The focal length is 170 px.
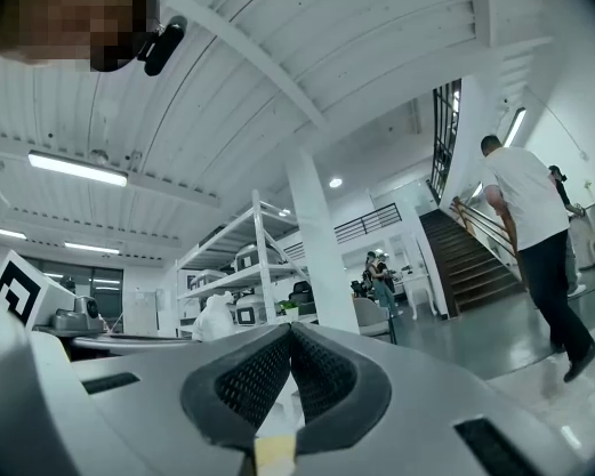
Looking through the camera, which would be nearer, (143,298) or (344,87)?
(344,87)

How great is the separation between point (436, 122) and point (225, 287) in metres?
4.871

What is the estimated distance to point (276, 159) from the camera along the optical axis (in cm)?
188.3

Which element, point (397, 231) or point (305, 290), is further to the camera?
point (397, 231)

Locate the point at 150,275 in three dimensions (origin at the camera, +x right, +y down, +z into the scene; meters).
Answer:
(-4.033, 1.026, 3.790)

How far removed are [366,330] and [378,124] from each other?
572.5cm

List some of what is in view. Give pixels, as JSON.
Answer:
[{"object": "white packet", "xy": [210, 319]}]

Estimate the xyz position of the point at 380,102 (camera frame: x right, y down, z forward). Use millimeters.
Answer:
(772, -1254, 1265)

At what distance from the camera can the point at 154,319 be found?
11.370 ft

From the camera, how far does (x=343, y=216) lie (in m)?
7.124

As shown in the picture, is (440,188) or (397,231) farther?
(397,231)

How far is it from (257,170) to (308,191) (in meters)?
0.916

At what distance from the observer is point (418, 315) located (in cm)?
266.1

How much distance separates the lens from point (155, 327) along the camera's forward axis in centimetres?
340.6

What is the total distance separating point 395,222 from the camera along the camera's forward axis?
588.3 centimetres

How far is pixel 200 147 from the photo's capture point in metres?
1.624

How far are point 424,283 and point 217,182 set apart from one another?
3759 mm

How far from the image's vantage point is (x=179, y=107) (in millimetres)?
1150
